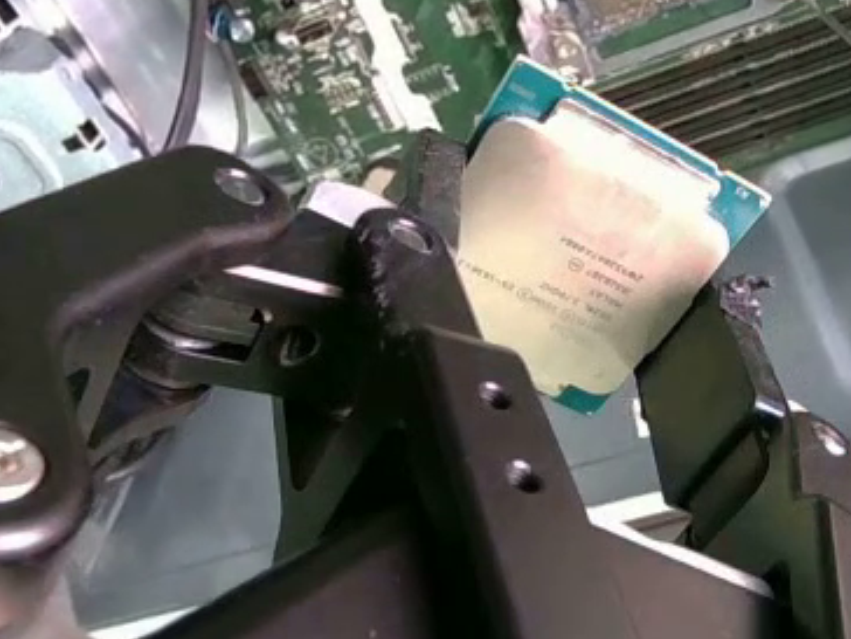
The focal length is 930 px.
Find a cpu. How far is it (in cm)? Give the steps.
Location: (594, 263)
Edge pixels: (464, 178), (683, 310)
Size in pixels = √((683 - 464)² + (310 - 178)²) = 256 px
Physical size ≈ 4.1 cm
Distance = focal length × physical size / size in pixels = 930 × 4.1 / 256 = 14.9 cm
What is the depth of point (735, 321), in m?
0.141
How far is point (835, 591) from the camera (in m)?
0.088
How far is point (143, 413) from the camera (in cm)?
10.8
